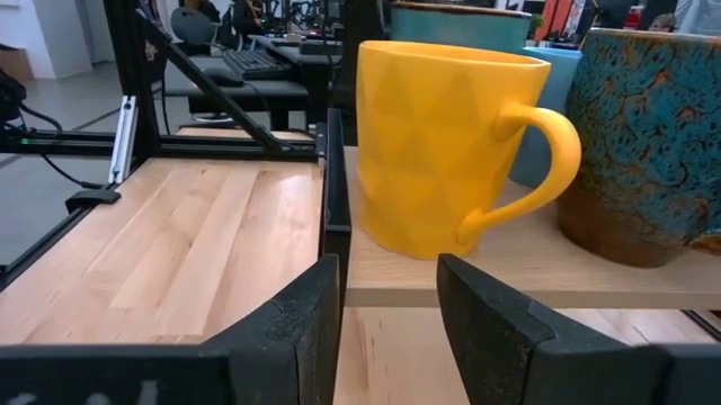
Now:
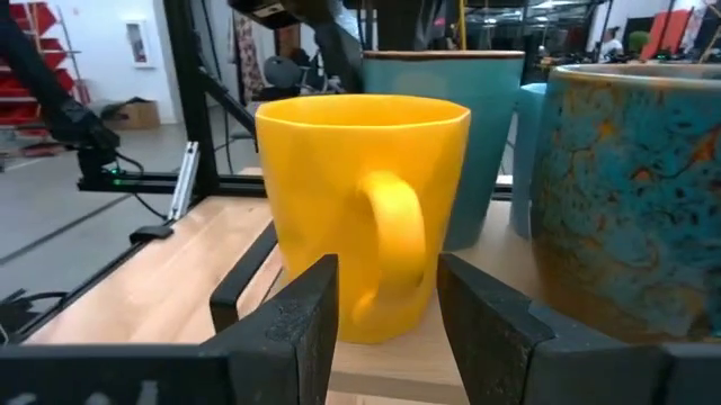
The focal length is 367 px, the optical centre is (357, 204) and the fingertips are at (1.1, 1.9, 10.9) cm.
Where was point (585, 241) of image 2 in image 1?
[628, 168]
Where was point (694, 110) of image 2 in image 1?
out of view
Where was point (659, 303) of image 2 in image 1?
[678, 211]
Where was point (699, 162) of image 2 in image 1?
out of view
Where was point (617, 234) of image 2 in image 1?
[657, 160]
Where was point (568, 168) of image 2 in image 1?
[618, 110]
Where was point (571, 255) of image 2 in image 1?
[611, 182]
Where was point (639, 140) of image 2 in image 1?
[689, 85]
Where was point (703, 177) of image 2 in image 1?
out of view
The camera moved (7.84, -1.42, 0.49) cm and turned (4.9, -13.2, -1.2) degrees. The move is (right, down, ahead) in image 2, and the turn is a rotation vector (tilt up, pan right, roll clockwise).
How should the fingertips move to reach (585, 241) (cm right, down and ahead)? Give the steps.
Same point in image 1: (628, 168)
Lens distortion: small
Without the rotation = (628, 168) rotated by (-4.9, 13.2, 1.2) degrees = (787, 203)
Disparity in x = 787 - 585 = 202 px
Pixels from centre = 787 - 357 = 430 px
Depth = (focal length * move right - pixels from centre * move ahead) / disparity = (367 * 7.84 - 430 * 0.49) / 202 = (2877.28 - 210.7) / 202 = 2666.58 / 202 = 13.2 cm
Right of the camera = (x - centre x) * depth / focal length = (585 - 357) * 13.2 / 367 = 8.2 cm
Down from the camera = (y - centre y) * depth / focal length = (241 - 204) * 13.2 / 367 = 1.3 cm
Offset = (right, down, depth) - fingertips = (8.2, 1.3, 13.2) - (1.1, 1.9, 10.9) = (7.1, -0.6, 2.3) cm
Between the fingers? no
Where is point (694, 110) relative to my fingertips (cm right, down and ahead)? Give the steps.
Same point in image 1: out of view, so can't triangulate
Depth ≈ 9.8 cm
Right of the camera = (x - centre x) * depth / focal length = (694 - 357) * 9.8 / 367 = 9.0 cm
Down from the camera = (y - centre y) * depth / focal length = (110 - 204) * 9.8 / 367 = -2.5 cm
Offset = (right, down, depth) - fingertips = (9.0, -2.5, 9.8) - (1.1, 1.9, 10.9) = (7.9, -4.4, -1.1) cm
Between the fingers? no
